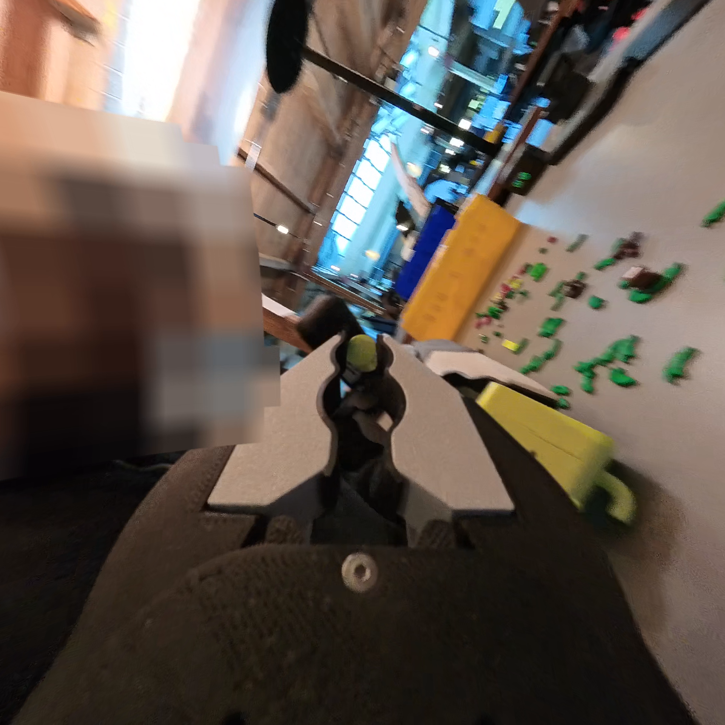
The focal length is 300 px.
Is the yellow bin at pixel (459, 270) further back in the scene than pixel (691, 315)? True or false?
True.
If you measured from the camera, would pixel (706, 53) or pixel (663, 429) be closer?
pixel (663, 429)
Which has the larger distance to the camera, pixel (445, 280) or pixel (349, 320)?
pixel (445, 280)
